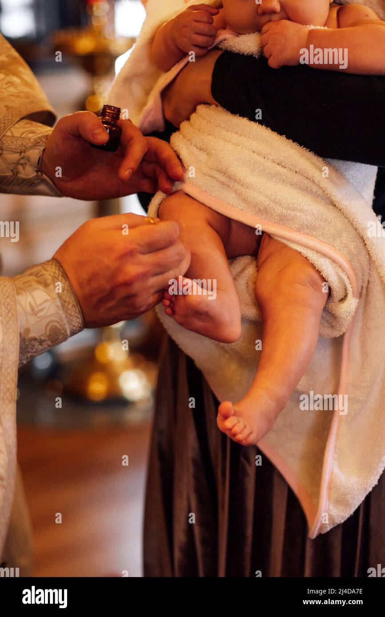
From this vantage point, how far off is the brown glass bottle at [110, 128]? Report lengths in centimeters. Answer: around 109.8 centimetres
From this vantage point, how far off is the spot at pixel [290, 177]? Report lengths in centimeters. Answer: around 107.2 centimetres
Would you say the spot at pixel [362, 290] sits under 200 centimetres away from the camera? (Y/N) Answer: Y
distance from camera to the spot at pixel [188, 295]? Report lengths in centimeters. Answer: around 101.8 centimetres
